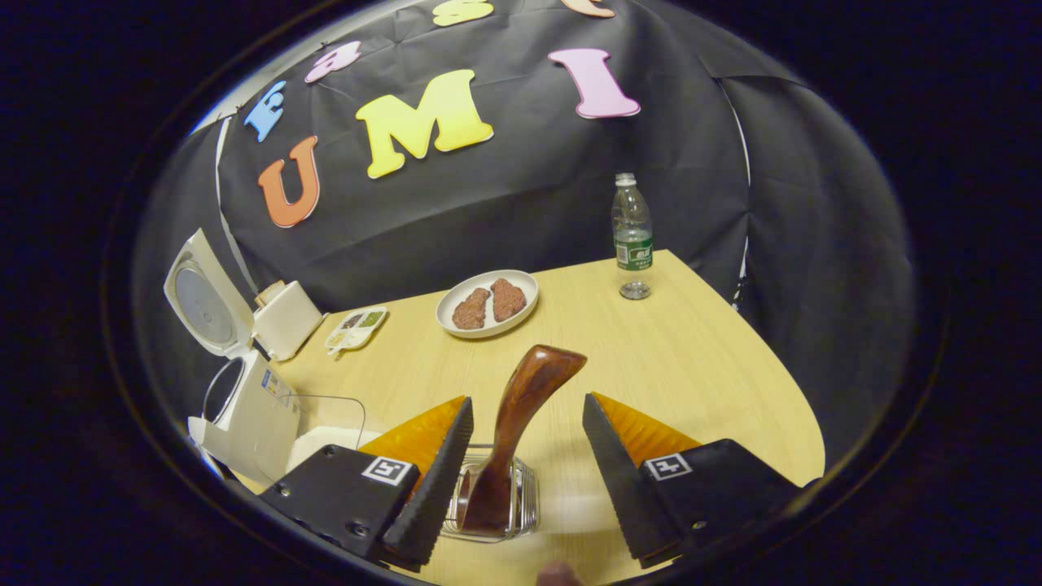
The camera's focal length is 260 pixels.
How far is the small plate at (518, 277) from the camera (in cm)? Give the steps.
Actual size ≈ 20.0 cm
Edge pixels: (438, 320), (538, 287)
Size in pixels = √((538 - 438)² + (320 - 287)²) = 105 px
Depth = focal length · actual size / size in pixels = 260 · 20.0 / 105 = 49.5 cm
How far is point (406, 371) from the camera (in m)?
0.381
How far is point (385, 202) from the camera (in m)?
0.577
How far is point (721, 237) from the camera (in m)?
0.607
